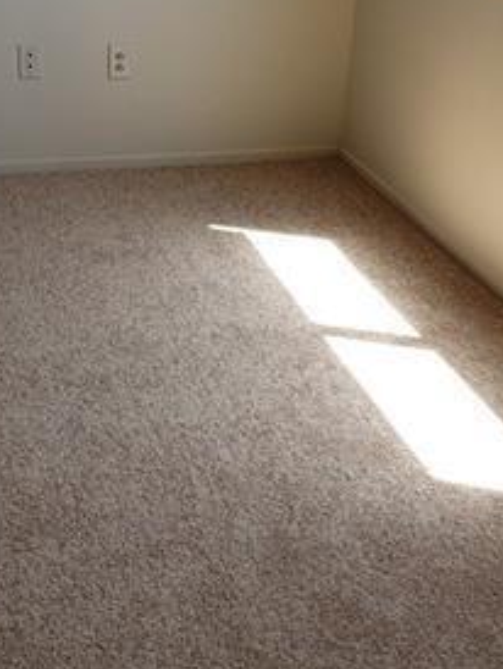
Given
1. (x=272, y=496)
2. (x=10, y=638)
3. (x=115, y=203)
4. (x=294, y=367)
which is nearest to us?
(x=10, y=638)

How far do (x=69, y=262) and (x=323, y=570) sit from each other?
1.44 meters

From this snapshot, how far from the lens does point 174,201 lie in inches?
144

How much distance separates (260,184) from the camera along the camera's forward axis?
12.6ft

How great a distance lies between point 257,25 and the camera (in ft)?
12.6

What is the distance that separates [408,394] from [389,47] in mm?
1501

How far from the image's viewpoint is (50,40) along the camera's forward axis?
3653 millimetres

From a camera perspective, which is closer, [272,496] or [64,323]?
[272,496]

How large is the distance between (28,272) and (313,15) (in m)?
1.48

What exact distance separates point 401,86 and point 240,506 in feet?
6.16

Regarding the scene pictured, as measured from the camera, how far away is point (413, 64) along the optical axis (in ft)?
11.6

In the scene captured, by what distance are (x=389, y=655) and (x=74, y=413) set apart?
932 mm

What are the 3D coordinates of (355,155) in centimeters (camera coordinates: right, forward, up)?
(38, 403, 65)

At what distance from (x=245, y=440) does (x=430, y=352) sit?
647 millimetres

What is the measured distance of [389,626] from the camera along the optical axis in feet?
6.40

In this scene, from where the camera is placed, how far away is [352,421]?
8.32 feet

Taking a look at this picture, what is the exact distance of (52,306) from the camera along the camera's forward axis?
2.94 metres

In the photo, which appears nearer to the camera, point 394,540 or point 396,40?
point 394,540

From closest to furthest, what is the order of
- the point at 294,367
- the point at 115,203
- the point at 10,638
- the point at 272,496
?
the point at 10,638 → the point at 272,496 → the point at 294,367 → the point at 115,203

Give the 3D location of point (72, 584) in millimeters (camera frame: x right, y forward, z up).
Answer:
(-317, 1994, -440)

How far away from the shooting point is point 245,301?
9.99ft

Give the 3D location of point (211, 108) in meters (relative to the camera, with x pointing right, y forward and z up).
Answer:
(-0.14, 3.92, 0.80)

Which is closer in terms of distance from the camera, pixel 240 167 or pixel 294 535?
pixel 294 535
